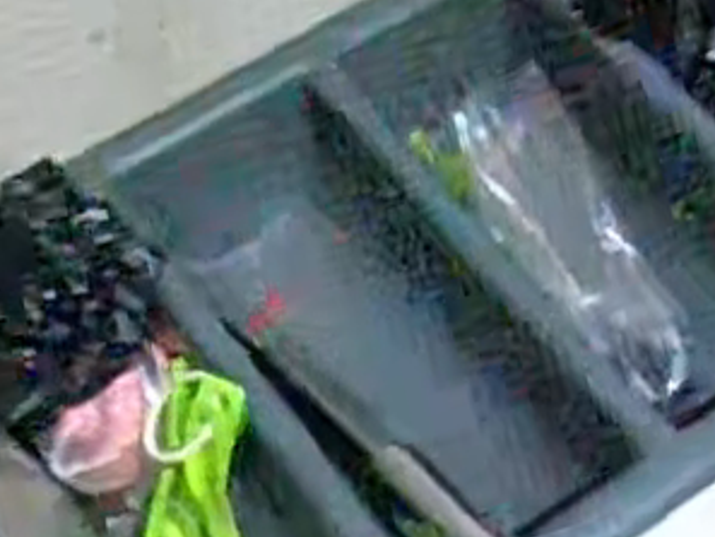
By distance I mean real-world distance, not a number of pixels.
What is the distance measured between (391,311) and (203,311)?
104mm

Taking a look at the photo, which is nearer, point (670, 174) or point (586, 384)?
point (586, 384)

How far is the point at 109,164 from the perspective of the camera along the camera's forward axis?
75.3 centimetres

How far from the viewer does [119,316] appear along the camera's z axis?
68.6 cm

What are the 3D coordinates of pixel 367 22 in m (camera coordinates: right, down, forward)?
(0.005, -0.118, 0.773)

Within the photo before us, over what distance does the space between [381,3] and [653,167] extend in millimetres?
153

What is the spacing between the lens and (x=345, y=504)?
0.650 m

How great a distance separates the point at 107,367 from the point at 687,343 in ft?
0.873

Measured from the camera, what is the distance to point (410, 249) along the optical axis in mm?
739

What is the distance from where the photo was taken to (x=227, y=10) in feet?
2.660

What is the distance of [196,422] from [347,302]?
128 mm

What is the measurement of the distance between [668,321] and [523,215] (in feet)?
0.278

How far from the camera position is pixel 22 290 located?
0.678 metres

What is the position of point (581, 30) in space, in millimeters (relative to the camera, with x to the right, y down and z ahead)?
(107, -113, 764)

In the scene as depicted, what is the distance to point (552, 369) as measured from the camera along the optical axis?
2.250 ft

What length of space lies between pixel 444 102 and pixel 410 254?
81 mm

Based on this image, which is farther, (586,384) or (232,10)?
(232,10)

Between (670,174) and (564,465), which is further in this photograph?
(670,174)

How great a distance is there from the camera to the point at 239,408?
66.3 cm

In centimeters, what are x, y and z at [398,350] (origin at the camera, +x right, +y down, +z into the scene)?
(1.9, 3.9, 74.9)

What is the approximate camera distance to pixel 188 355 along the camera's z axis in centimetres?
68.8
